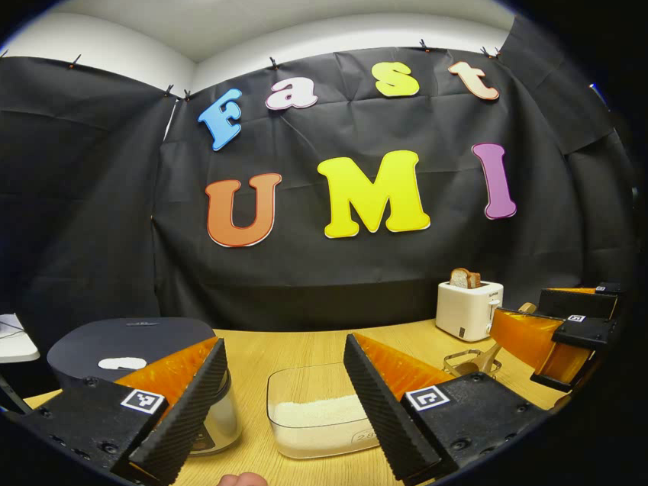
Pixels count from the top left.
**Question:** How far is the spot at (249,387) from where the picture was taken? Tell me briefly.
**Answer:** About 16 inches from the camera.

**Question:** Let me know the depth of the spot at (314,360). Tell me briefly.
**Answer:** Looks like 21 inches.

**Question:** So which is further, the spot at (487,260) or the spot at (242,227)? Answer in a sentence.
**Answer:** The spot at (242,227) is the farther one.

